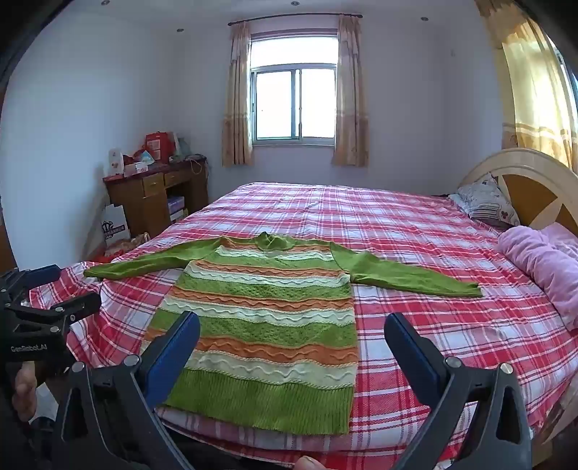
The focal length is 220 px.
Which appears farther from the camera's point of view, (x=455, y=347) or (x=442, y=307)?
(x=442, y=307)

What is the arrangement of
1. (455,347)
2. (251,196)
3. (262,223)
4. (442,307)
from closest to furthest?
1. (455,347)
2. (442,307)
3. (262,223)
4. (251,196)

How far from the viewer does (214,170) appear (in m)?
2.394

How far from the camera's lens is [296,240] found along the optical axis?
2.200ft

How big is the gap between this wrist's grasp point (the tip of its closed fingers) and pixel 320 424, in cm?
20.7

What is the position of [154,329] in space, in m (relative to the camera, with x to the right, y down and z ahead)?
(-0.260, 0.155, 0.343)

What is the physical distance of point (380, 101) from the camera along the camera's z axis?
1.760m

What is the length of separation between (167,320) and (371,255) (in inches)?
20.65

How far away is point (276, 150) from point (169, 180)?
115.9cm

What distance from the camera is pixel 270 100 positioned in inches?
80.82

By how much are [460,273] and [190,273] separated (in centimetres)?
72.8

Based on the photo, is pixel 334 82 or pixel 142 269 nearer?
pixel 142 269

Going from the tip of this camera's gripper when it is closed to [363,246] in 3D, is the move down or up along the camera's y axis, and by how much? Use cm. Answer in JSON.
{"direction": "up", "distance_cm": 4.4}

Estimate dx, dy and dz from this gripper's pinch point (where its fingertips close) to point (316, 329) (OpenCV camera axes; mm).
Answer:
(41, 97, 218)

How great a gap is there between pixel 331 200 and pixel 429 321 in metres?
0.887

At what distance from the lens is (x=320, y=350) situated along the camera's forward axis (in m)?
0.312

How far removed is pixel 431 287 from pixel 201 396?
51.8cm

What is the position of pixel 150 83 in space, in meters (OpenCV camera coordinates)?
(-1.610, -1.880, 1.593)

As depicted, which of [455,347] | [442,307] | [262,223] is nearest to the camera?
[455,347]

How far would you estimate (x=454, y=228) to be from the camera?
80.3cm

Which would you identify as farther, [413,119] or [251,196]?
[413,119]

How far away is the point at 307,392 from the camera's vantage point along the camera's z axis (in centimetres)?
25.6

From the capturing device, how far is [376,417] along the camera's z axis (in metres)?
0.213

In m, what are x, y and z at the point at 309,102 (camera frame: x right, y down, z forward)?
(0.195, -1.568, 2.014)

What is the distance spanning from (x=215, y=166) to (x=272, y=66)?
1.365 metres

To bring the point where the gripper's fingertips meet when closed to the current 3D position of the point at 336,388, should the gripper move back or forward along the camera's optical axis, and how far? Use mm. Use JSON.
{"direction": "forward", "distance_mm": 129}

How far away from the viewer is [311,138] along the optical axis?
2161 millimetres
